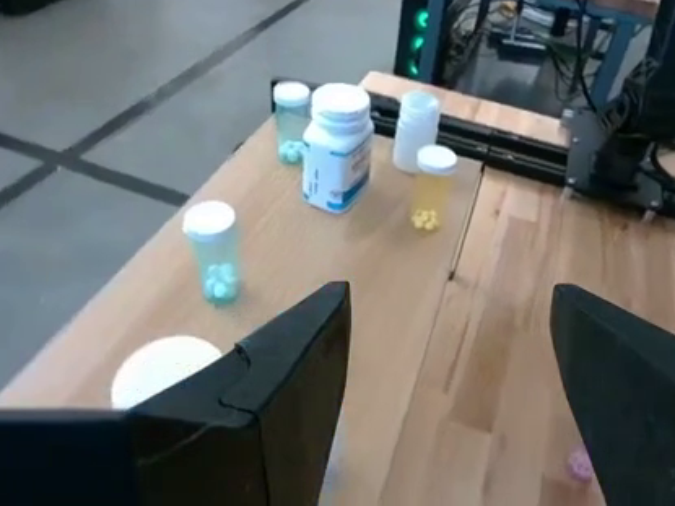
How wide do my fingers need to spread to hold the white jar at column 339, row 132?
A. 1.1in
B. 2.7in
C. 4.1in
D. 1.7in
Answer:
D. 1.7in
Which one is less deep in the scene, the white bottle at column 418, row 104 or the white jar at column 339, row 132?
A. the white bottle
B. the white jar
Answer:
B. the white jar
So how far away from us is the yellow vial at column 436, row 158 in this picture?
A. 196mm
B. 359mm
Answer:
B. 359mm
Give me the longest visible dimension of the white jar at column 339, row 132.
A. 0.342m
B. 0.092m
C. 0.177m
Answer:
B. 0.092m
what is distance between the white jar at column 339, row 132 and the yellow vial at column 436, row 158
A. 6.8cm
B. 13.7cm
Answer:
A. 6.8cm
